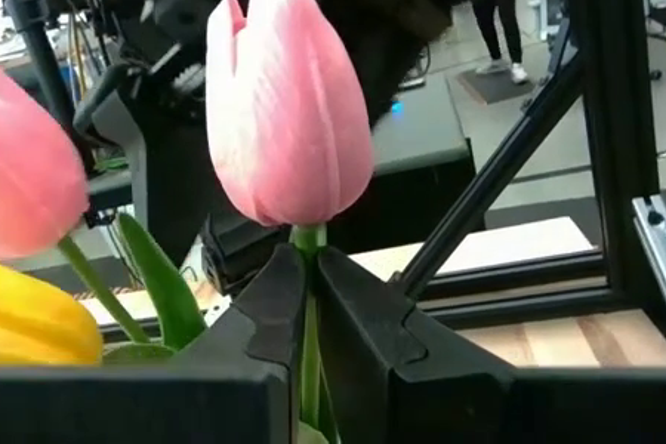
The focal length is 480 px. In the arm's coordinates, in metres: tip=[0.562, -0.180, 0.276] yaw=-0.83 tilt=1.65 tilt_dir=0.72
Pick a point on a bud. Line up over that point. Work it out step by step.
Bud: pixel (287, 119)
Going straight down, the gripper lands at: (310, 265)
Offset right in the image ~ 0.003 m
Offset up in the image ~ -0.013 m (measured in the arm's xy plane; from this camera angle, the point appears above the landing spot)
Image right, in the arm's axes = (cos(yaw), sin(yaw)) = (cos(-0.83), sin(-0.83)) = (0.675, -0.738)
Image up, in the arm's axes = (-sin(yaw), cos(yaw)) = (0.738, 0.675)
Move = offset right * image right + offset up * image up = 0.003 * (0.675, -0.738) + (-0.013) * (0.738, 0.675) = (-0.008, -0.011) m
New position = tip + move = (0.562, -0.180) + (-0.008, -0.011) = (0.554, -0.191) m
Distance to move = sqrt((-0.008)**2 + (-0.011)**2) = 0.014 m
Lined up to begin with (within 0.02 m)? 0.014 < 0.02, so yes
